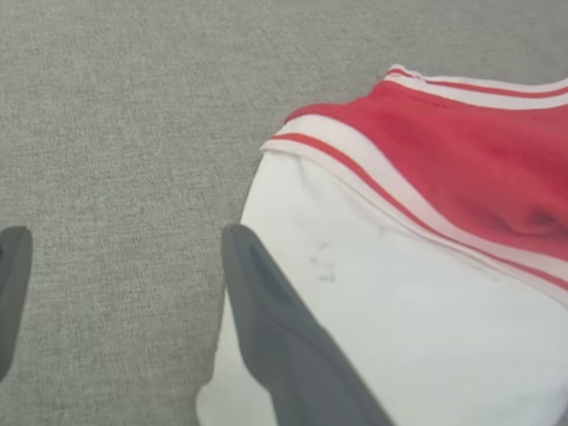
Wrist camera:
distance from camera to the point at (15, 91) ... 19.3 centimeters
farthest of the point at (501, 307) and the point at (39, 328) ... the point at (501, 307)
excess range of the point at (497, 35) relative to the point at (68, 272) ... 16.3 centimeters
point-to-point distance the point at (15, 91)–the point at (497, 35) ... 27.1 centimeters
depth of the point at (319, 0) ... 30.0 centimeters
range to the point at (551, 329) ... 17.3 centimeters
